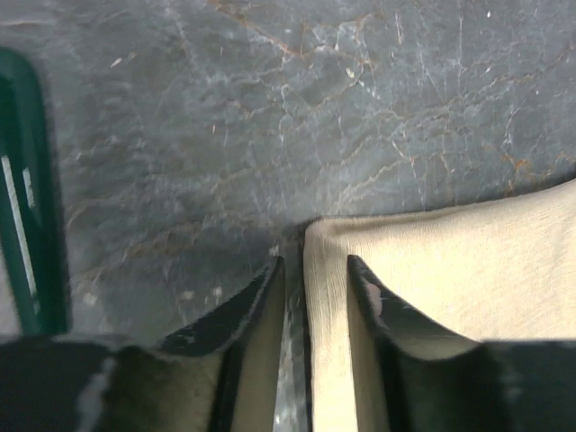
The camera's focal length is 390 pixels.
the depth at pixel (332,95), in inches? 6.2 in
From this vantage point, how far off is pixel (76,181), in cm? 12.0 cm
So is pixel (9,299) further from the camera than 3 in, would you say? yep
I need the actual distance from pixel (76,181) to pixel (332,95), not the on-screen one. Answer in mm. 96 mm
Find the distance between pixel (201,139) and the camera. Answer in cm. 13.5 cm
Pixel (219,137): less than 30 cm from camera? yep
